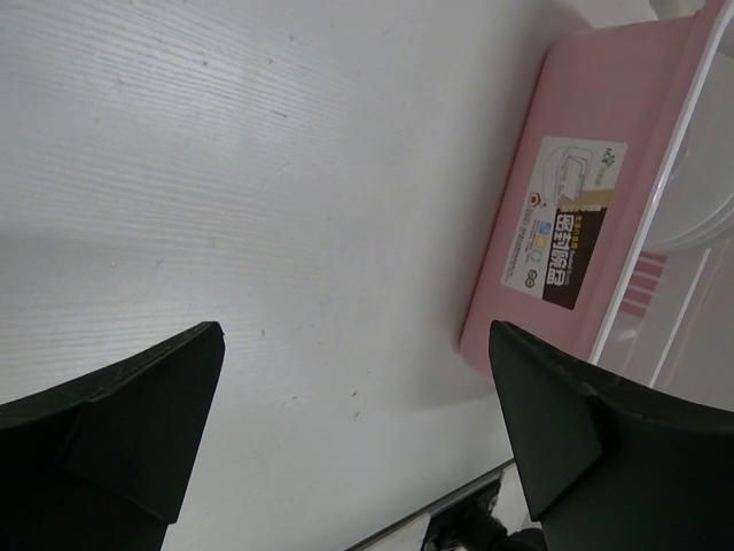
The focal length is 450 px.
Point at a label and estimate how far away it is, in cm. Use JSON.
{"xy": [569, 195], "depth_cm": 40.6}
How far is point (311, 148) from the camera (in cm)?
29.3
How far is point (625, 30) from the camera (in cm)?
37.9
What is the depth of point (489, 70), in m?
0.382
